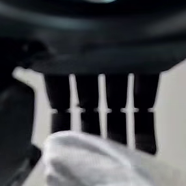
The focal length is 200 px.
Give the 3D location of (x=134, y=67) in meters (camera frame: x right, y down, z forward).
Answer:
(0.016, -0.009, 0.075)

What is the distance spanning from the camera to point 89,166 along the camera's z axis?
92 mm

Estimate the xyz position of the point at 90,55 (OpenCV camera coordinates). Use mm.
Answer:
(-1, -12, 63)

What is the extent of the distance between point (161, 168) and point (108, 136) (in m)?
0.04

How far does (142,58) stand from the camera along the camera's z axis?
0.220 ft

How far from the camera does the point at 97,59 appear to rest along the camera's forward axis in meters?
0.07

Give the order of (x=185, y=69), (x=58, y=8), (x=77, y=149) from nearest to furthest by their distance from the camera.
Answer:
1. (x=58, y=8)
2. (x=77, y=149)
3. (x=185, y=69)

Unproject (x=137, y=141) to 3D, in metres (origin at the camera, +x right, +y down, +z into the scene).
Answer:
(0.029, 0.032, 0.123)

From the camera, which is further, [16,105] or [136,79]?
[136,79]

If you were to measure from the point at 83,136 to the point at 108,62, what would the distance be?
46 millimetres

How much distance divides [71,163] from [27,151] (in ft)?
0.11

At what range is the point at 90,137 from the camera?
0.321 ft

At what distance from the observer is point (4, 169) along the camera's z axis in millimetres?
63

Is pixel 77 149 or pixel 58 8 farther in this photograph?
pixel 77 149

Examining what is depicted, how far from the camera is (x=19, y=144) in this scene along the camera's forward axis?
6.4 cm

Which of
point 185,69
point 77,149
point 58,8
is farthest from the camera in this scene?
point 185,69

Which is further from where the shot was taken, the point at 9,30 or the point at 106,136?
the point at 106,136

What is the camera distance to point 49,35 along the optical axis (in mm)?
54

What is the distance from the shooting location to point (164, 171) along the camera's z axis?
3.37 inches

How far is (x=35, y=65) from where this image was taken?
0.07 metres

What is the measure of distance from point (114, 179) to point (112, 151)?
0.01 metres

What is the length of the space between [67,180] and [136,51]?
0.221ft
